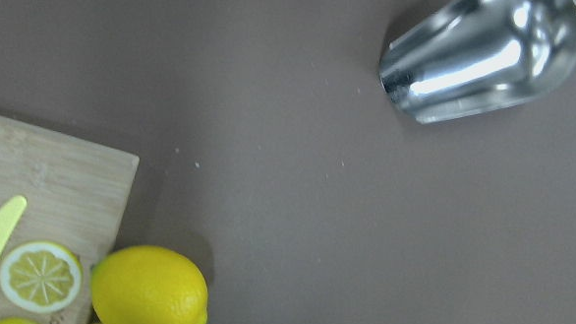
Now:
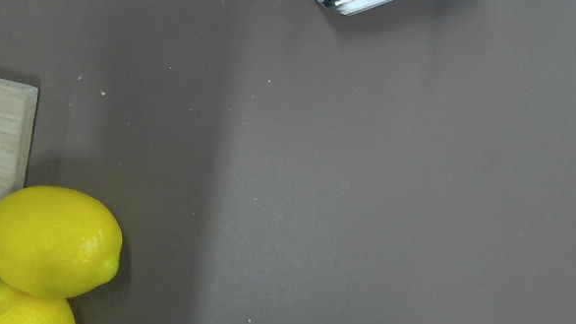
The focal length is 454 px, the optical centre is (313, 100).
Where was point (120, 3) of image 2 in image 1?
[221, 89]
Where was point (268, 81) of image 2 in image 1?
[341, 165]
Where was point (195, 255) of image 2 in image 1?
[260, 305]
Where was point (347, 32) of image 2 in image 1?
[411, 131]
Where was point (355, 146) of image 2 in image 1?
[405, 223]
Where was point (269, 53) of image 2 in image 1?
[345, 142]
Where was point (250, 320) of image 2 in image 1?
out of view
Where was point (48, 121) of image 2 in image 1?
[144, 185]
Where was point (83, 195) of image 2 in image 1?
[178, 256]
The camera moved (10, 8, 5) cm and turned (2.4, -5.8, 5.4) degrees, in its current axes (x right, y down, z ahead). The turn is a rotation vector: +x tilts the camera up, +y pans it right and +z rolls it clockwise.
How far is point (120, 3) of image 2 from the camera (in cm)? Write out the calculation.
In image 1: (221, 89)
Lens distortion: small
Without the rotation = (221, 89) rotated by (-2.4, 5.8, -5.4) degrees = (268, 114)
Shift in x = 268 − 120 = 148 px
Pixels from centre = 268 − 313 = -45 px
Depth = (focal length × move right − pixels from centre × move ahead) ÷ shift = (454 × 10 − (-45) × 5) ÷ 148 = (4540 − (-225)) ÷ 148 = 4765 ÷ 148 = 32.2 cm
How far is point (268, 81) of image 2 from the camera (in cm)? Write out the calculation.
In image 1: (341, 165)
Lens distortion: small
Without the rotation = (341, 165) rotated by (-2.4, 5.8, -5.4) degrees = (395, 180)
Shift in x = 395 − 268 = 127 px
Pixels from centre = 395 − 313 = 82 px
Depth = (focal length × move right − pixels from centre × move ahead) ÷ shift = (454 × 10 − 82 × 5) ÷ 127 = (4540 − 410) ÷ 127 = 4130 ÷ 127 = 32.5 cm
